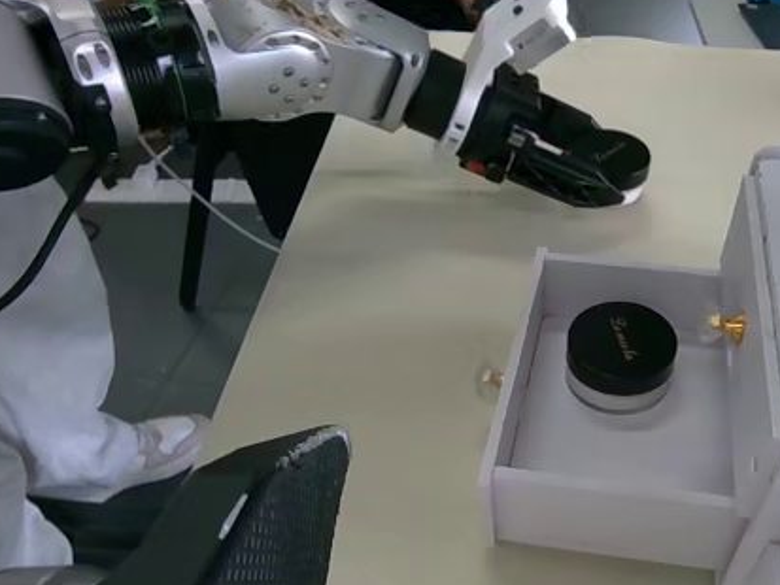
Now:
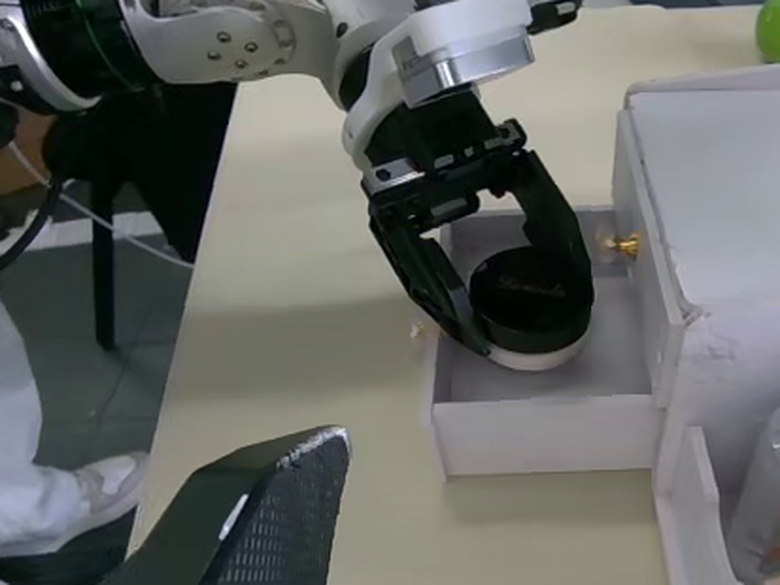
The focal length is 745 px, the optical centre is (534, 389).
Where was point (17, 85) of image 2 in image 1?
moved
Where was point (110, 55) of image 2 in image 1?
moved
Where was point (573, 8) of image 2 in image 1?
moved
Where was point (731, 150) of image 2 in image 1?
out of view
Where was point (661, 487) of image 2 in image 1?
out of view
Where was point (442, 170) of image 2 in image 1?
moved
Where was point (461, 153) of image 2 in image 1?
moved
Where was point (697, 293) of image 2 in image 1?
out of view
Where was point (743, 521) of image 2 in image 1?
out of view
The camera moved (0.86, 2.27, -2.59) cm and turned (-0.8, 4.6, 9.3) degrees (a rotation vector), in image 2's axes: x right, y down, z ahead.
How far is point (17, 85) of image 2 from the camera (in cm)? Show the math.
Match in image 1: it moved, so can't triangulate
Estimated depth ≈ 31.1 cm
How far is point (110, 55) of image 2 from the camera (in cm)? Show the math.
Match in image 1: it moved, so can't triangulate
Estimated depth ≈ 31.2 cm
